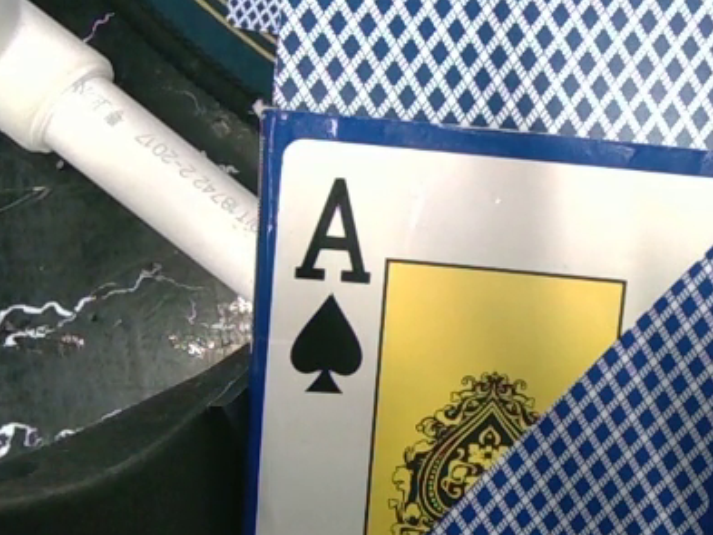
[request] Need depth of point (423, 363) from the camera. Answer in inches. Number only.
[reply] 4
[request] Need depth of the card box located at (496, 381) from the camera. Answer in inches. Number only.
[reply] 4
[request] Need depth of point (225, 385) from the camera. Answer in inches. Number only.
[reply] 4
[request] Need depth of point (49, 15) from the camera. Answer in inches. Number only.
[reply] 10
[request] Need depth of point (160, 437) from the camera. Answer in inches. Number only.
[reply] 4
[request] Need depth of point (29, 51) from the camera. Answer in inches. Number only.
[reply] 9
